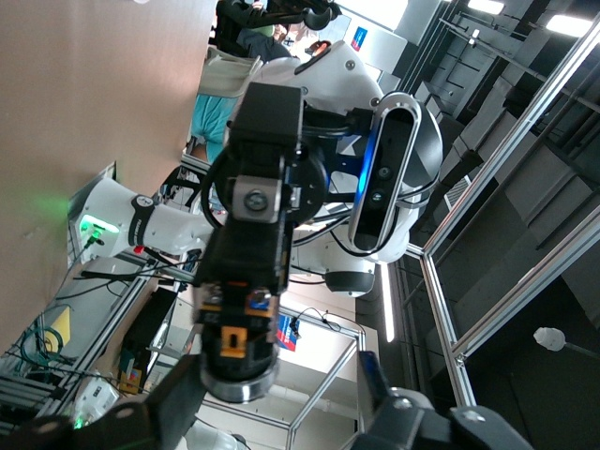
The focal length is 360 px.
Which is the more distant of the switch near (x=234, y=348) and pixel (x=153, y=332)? pixel (x=153, y=332)
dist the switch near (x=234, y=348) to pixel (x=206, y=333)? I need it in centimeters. 1.2
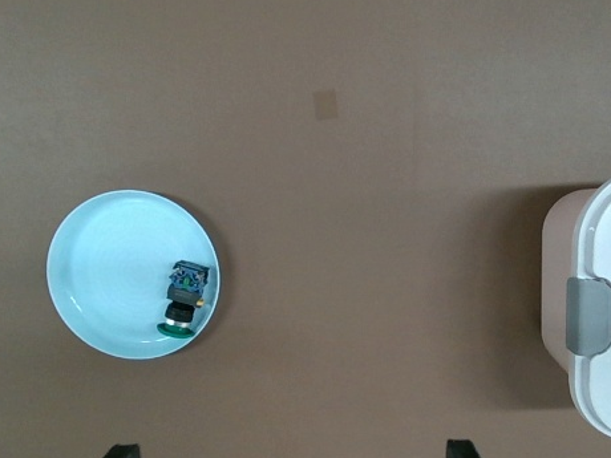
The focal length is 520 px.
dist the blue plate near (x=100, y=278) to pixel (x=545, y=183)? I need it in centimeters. 49.8
